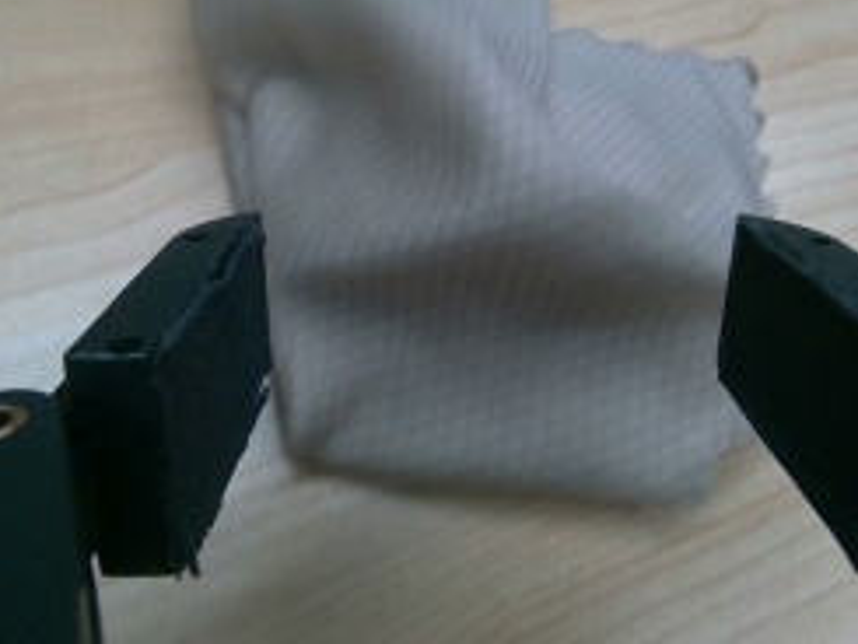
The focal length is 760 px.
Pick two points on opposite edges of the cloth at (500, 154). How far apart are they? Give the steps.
Actual size ≈ 11.8 cm
Opposite edges: (225, 154), (761, 154)
Size in pixels = 761 − 225 = 536 px
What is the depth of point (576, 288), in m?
0.125
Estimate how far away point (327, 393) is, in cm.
12.7
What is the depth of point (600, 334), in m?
0.130
